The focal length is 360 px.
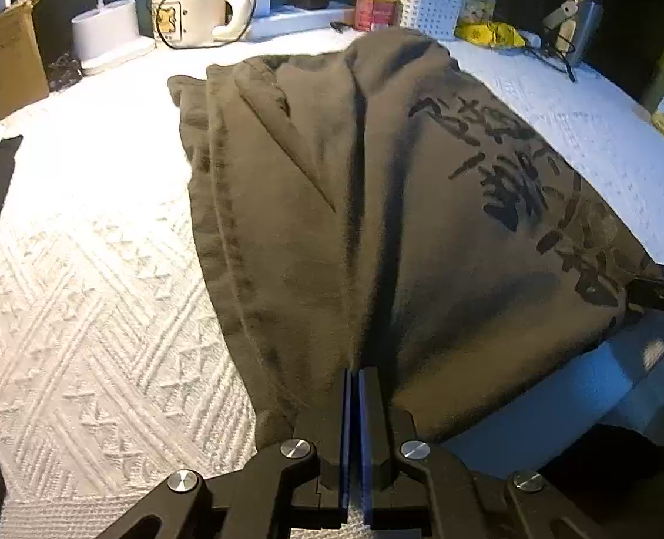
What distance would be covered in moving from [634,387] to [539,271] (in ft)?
0.315

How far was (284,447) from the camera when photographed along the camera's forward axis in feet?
0.251

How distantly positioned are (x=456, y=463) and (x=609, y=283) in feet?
0.514

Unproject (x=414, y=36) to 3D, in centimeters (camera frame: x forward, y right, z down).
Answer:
(29.6, 7.7, -23.1)

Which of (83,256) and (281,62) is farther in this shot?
(281,62)

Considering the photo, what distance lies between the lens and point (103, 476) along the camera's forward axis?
102 mm

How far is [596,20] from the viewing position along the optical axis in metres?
0.397

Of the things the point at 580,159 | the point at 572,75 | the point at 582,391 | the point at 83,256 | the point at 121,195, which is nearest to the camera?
the point at 582,391

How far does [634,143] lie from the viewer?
0.329 m

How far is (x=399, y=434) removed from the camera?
3.23 inches

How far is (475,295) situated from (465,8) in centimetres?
49.8

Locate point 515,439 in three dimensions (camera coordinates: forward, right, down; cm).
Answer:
(12.5, 7.6, 7.1)

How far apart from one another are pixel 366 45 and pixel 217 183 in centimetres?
21.2

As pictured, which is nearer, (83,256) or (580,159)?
(83,256)

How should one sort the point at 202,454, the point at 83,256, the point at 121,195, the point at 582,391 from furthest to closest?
the point at 121,195 → the point at 83,256 → the point at 582,391 → the point at 202,454

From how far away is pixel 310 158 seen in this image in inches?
7.48

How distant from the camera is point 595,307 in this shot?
5.74 inches

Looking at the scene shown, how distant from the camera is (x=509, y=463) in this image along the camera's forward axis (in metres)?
0.119

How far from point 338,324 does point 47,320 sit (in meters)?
0.145

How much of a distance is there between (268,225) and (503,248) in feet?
0.373

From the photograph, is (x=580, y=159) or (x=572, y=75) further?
(x=572, y=75)

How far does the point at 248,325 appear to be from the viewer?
14.1 cm

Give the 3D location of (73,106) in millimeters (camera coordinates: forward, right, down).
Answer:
(263, -257, -163)
